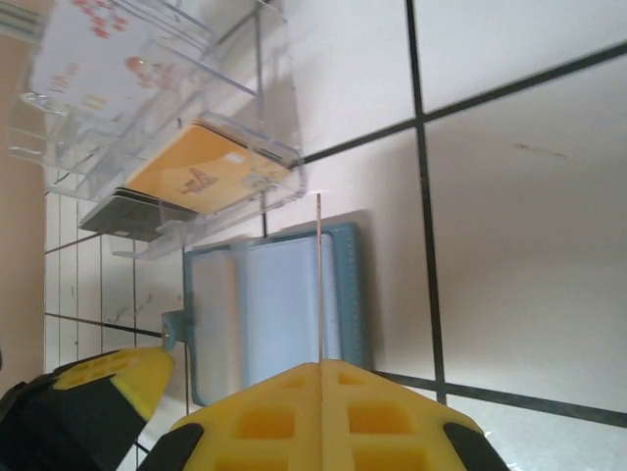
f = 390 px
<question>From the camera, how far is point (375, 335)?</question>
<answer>Close to 16 cm.</answer>
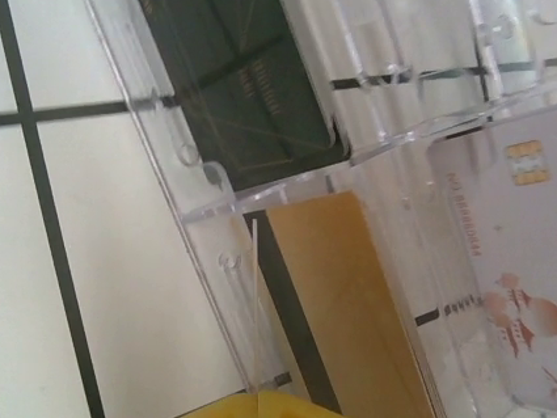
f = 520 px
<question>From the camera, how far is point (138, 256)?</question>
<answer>Close to 16 cm.</answer>
